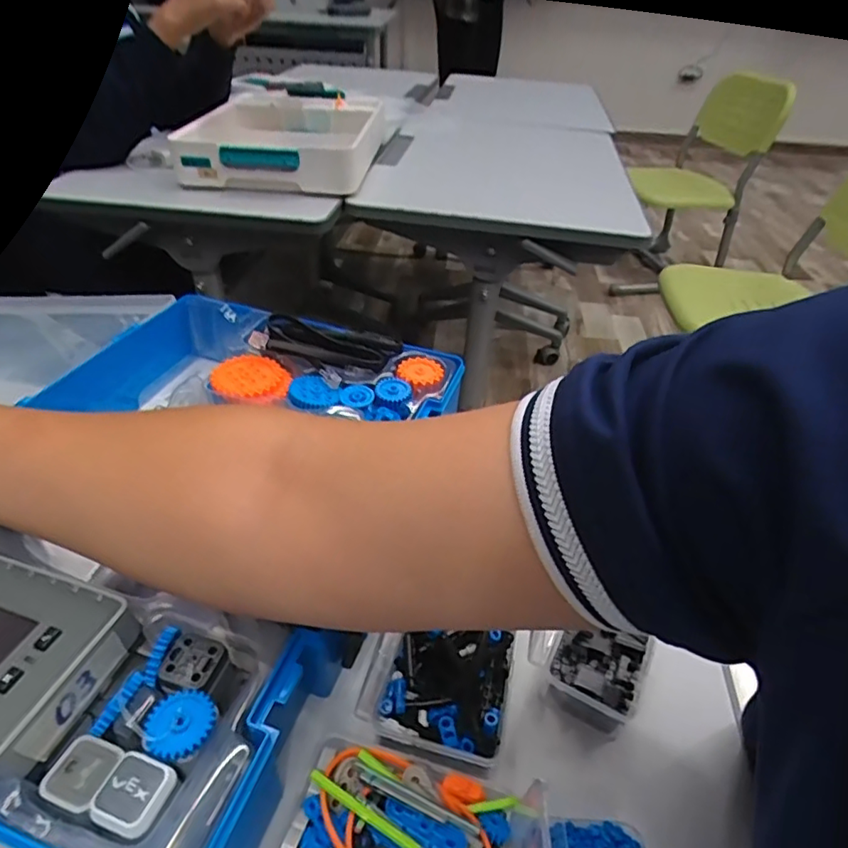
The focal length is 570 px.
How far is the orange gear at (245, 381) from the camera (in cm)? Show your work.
Endpoints: (209, 373), (292, 380)
Physical size: about 6.2 cm
Size in the image = sqrt((292 - 209)^2 + (380 - 373)^2) = 83 px
Depth = focal length * physical size / size in the image = 570 * 6.2 / 83 = 42.6 cm
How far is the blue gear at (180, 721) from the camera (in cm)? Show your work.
Endpoints: (143, 726), (215, 726)
Physical size: about 2.9 cm
Size in the image = 215 - 143 = 72 px
Depth = focal length * physical size / size in the image = 570 * 2.9 / 72 = 23.0 cm
